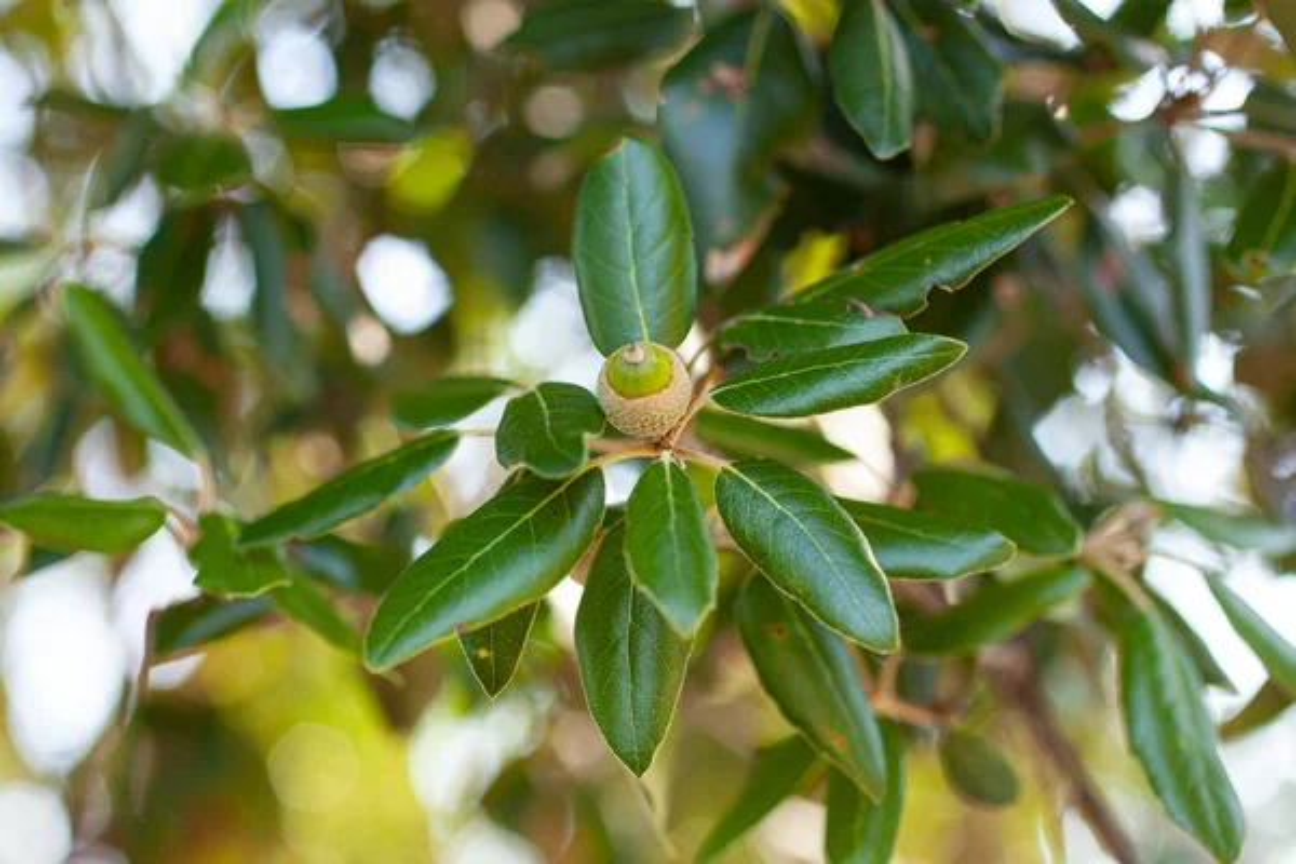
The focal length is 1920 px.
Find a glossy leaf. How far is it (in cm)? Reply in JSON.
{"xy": [936, 258], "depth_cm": 31.4}
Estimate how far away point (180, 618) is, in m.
0.390
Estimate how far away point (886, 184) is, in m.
0.414
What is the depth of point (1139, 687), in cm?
35.0
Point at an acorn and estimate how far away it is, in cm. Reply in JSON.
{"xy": [644, 389], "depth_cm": 28.8}
